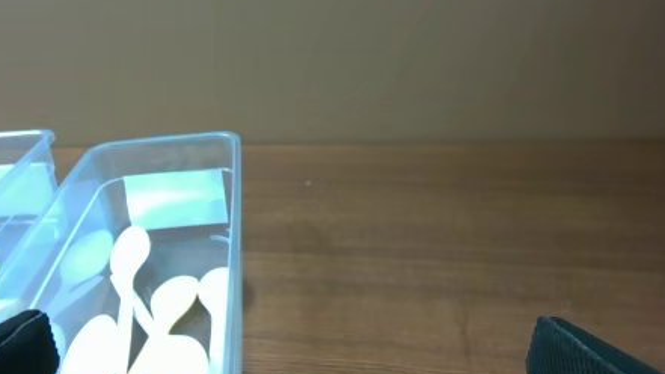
Question: I'm aiming for the white spoon at <213, 287>: left or right from here?
Answer: left

Question: How far ahead of the fingertips is the white spoon at <213, 287>, measured along the gripper's pointing direction in cm?
Answer: 22.9 cm

